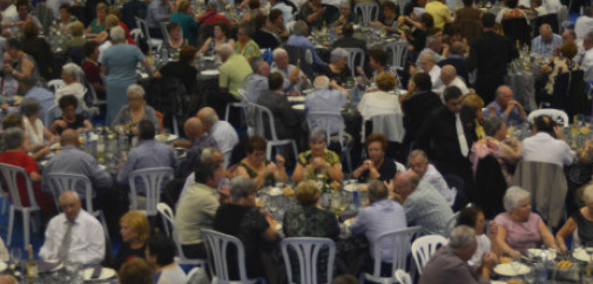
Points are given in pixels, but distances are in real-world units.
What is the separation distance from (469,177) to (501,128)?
0.68 metres

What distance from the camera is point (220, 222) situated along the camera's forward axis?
7.30m

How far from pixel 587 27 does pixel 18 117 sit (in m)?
6.53

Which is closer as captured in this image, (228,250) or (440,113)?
(228,250)

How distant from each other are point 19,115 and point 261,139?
6.72 feet

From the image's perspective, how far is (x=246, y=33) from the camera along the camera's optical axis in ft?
37.3

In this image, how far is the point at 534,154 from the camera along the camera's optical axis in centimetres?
826

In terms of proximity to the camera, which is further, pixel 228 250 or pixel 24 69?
pixel 24 69

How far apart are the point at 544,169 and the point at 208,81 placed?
435cm

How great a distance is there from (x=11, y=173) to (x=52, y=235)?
1.61 m

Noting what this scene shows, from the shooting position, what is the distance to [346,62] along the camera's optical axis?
11801 millimetres

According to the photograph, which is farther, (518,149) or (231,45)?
(231,45)

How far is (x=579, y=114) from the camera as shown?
10.5 metres

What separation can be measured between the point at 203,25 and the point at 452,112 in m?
4.53

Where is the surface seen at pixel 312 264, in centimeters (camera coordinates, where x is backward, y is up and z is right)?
(-712, -79, 11)

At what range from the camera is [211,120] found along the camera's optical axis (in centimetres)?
891

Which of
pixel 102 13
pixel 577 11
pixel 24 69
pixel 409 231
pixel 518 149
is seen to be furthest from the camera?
pixel 577 11

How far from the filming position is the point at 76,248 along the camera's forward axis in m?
7.14

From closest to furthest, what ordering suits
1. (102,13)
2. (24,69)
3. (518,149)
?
1. (518,149)
2. (24,69)
3. (102,13)

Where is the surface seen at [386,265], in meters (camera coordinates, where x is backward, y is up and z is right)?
(-7.46, -0.83, 0.61)

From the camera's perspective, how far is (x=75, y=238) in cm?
715

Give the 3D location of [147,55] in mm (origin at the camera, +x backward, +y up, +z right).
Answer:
(-12781, 986, -1700)

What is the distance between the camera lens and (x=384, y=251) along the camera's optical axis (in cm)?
727
